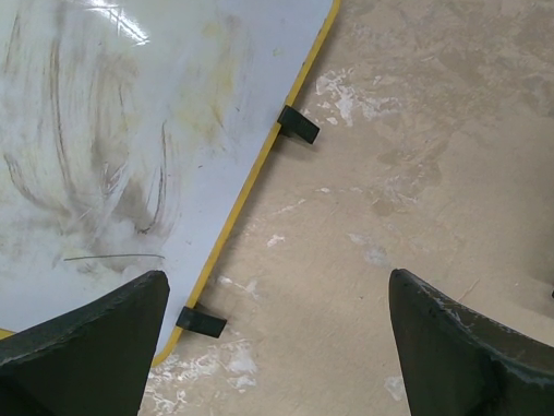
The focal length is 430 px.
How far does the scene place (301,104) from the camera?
1.051 ft

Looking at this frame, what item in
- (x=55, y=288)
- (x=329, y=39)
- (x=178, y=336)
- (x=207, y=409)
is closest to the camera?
(x=55, y=288)

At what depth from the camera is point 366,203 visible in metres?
0.31

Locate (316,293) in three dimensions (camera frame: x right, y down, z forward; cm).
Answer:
(2.9, 6.1, 30.5)

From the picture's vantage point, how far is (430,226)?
0.996 ft

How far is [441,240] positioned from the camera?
30.2 centimetres

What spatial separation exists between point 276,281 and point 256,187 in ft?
0.23

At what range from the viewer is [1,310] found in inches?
9.23

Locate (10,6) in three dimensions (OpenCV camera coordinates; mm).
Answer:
(-134, -101, 218)

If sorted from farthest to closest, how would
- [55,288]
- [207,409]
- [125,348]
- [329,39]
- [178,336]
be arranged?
[329,39], [207,409], [178,336], [55,288], [125,348]

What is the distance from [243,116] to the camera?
11.09 inches

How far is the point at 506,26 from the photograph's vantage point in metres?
0.32

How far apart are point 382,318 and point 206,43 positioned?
0.717ft

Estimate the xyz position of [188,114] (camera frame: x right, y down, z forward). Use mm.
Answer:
(-55, -58, 265)

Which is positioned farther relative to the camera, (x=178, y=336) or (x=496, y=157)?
(x=496, y=157)

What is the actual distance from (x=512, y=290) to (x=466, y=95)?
0.15 m

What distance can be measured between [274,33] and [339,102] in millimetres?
71

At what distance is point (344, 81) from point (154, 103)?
14.4cm

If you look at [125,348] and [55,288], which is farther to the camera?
[55,288]

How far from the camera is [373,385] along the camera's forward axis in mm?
295

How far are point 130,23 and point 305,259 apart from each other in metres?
0.19

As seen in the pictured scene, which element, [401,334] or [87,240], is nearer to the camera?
[401,334]

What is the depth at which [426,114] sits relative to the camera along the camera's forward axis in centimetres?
31.3
